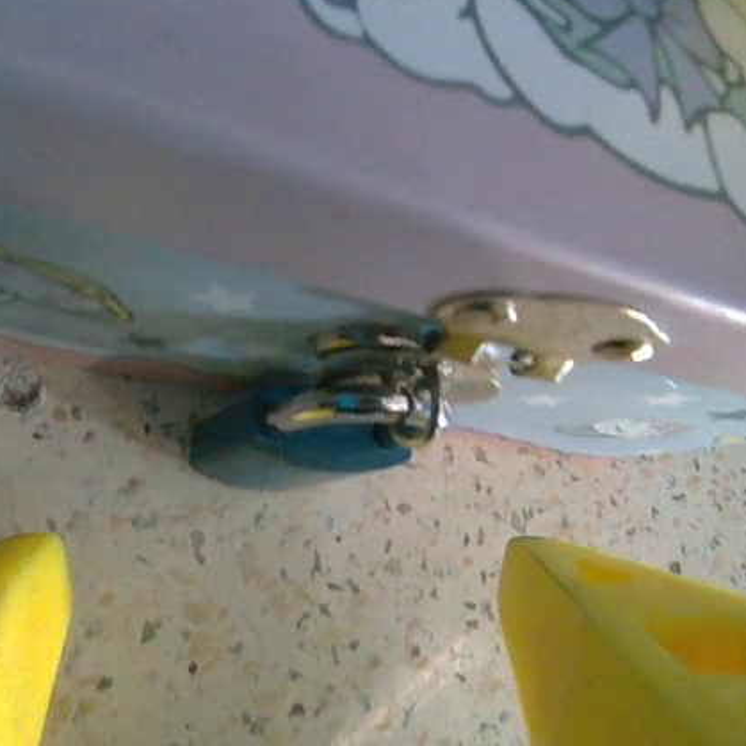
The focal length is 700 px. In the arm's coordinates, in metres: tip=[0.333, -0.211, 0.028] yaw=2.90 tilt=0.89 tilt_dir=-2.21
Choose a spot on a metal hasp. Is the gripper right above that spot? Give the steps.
Metal hasp: pixel (383, 394)
Spot straight below the gripper: (237, 569)
Gap right in the image ≈ -0.001 m
Gap up in the image ≈ 0.019 m
Image right, in the arm's axes = (cos(yaw), sin(yaw)) = (cos(2.90), sin(2.90)) = (-0.971, 0.239)
Image up, in the arm's axes = (-sin(yaw), cos(yaw)) = (-0.239, -0.971)
Move = gap right × image right + gap up × image up = -0.001 × (-0.971, 0.239) + 0.019 × (-0.239, -0.971) = (-0.004, -0.019) m
New position = tip + move = (0.333, -0.211) + (-0.004, -0.019) = (0.329, -0.230) m
Distance to move = √((-0.004)² + (-0.019)²) = 0.019 m
Lined up (within 0.02 m)? 0.019 < 0.02, so yes
